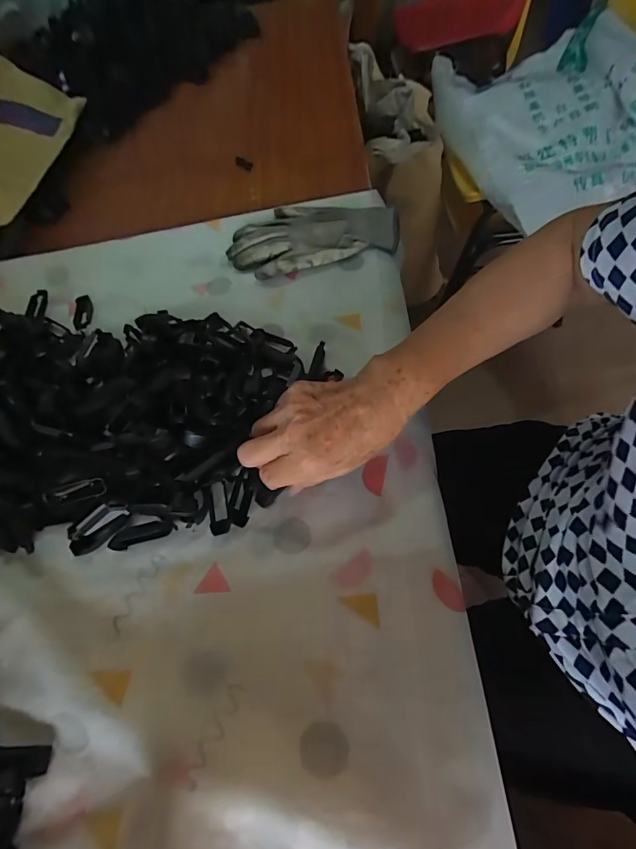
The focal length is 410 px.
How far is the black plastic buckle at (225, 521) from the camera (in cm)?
36.4
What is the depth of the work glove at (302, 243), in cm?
52.1
